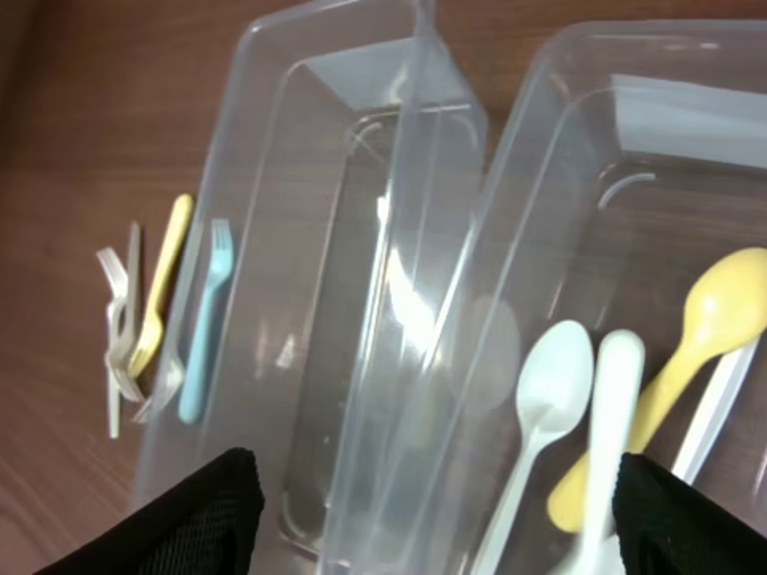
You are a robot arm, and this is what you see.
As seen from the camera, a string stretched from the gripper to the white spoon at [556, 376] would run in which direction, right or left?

right

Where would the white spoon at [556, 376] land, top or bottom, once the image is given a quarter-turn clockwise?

bottom

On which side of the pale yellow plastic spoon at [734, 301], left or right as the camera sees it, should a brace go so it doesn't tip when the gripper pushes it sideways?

right

